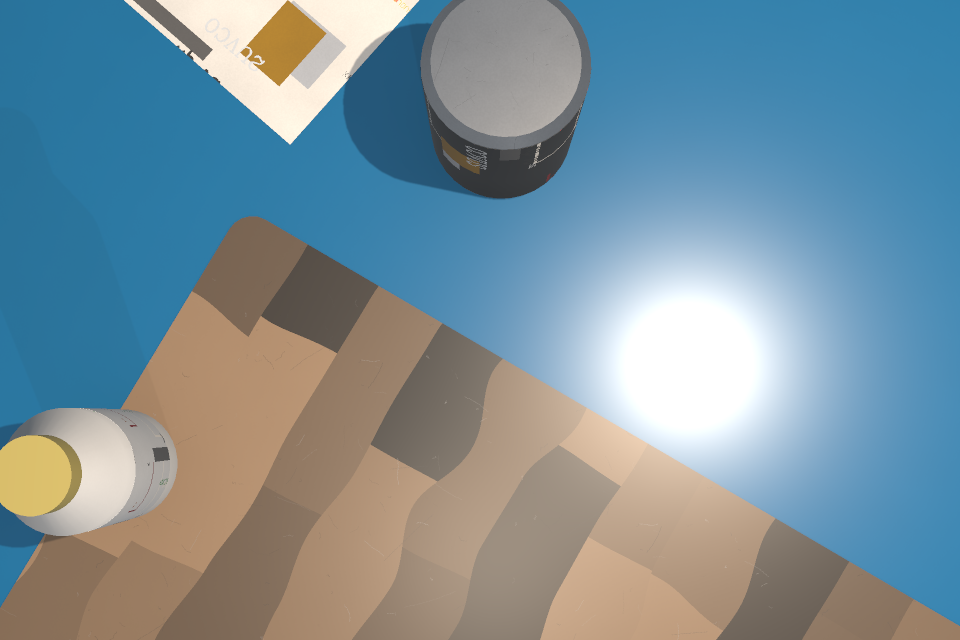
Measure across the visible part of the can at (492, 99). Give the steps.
Real size ≈ 6.1 cm
Opposite edges: (425, 99), (584, 99)
Size in pixels = 584 - 425 = 159 px
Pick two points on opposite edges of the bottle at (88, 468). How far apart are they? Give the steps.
Real size ≈ 4.8 cm
Opposite edges: (88, 408), (88, 530)
Size in pixels = 530 - 408 = 122 px
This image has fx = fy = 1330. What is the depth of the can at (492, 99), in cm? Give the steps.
Depth = focal length * real size / size in pixels = 1330 * 6.1 / 159 = 51.0 cm
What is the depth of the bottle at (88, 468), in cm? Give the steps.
Depth = focal length * real size / size in pixels = 1330 * 4.8 / 122 = 52.3 cm
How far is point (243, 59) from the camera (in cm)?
63.4
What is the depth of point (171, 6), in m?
0.636
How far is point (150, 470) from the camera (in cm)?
56.9
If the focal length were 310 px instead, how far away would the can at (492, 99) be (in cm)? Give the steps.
Depth = focal length * real size / size in pixels = 310 * 6.1 / 159 = 11.9 cm
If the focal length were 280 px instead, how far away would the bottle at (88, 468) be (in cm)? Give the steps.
Depth = focal length * real size / size in pixels = 280 * 4.8 / 122 = 11.0 cm
